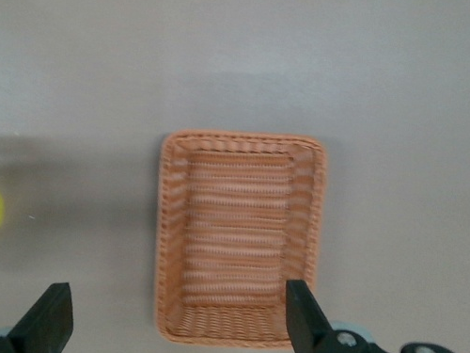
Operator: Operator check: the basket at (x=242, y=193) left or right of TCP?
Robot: Right.
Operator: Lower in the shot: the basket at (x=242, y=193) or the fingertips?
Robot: The fingertips.
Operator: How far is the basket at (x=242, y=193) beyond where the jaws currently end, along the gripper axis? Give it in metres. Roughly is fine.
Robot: 0.43 metres.
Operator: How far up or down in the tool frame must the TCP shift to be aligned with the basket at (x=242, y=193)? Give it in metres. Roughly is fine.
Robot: 0.05 metres down.
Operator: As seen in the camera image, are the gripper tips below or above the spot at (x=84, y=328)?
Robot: Above.
